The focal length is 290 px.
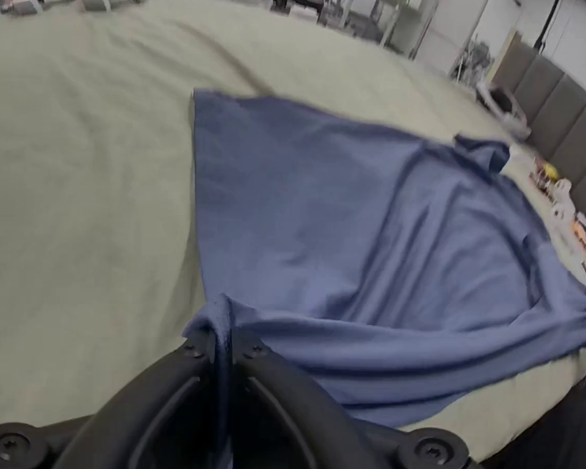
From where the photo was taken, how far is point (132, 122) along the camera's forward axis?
0.855 ft

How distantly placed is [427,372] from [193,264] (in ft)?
0.598

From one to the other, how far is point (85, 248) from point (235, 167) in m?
0.152

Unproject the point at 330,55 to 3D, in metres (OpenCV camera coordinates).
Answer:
(0.111, -0.432, 0.636)

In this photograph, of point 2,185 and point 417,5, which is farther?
point 417,5

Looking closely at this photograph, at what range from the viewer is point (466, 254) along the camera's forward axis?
0.982 ft

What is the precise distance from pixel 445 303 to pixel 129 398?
0.259 m

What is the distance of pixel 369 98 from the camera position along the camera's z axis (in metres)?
0.520

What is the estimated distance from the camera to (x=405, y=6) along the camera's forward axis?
310.3 cm

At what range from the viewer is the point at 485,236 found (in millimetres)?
337

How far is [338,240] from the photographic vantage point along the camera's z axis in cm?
24.6

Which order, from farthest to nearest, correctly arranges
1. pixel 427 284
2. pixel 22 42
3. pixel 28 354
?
pixel 22 42
pixel 427 284
pixel 28 354

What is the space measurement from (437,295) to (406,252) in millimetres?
49

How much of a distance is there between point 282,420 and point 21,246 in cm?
21.3

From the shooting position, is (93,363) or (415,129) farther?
(415,129)

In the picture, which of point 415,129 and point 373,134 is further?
point 415,129

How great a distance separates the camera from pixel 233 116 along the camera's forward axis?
0.315m

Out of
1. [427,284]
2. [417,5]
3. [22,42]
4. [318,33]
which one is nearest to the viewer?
[427,284]

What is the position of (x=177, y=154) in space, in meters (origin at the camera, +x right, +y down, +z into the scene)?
(-0.108, -0.076, 0.256)

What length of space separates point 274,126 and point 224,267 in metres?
0.197

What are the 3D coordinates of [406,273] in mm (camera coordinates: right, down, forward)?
(101, 35, 250)

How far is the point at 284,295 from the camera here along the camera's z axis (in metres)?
0.199

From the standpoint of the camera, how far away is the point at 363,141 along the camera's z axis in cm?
37.3
